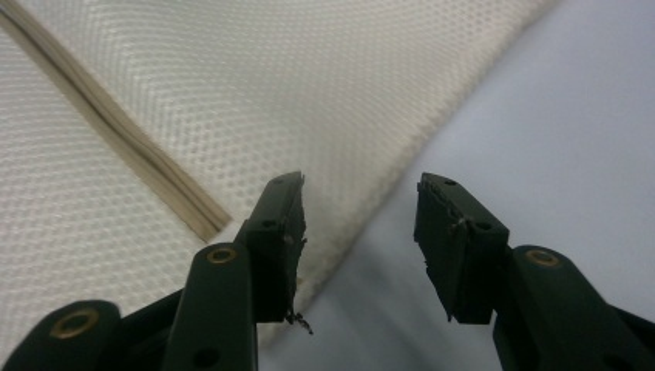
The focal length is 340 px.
(1) Guess how far the zipper located at (115,122) is from the lens. Reply in plain English.
Solution: Maybe 14.1 cm.
(2) Quick check: how far is point (521,19) from point (504,133)? Reply in plain English.
Solution: About 6.8 cm, straight-line.
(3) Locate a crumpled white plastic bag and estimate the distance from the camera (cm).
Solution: I can't find the crumpled white plastic bag in this picture.
(4) I want to know how far point (271,296) is from the camera. Reply in plain English.
Solution: About 7.4 cm from the camera.
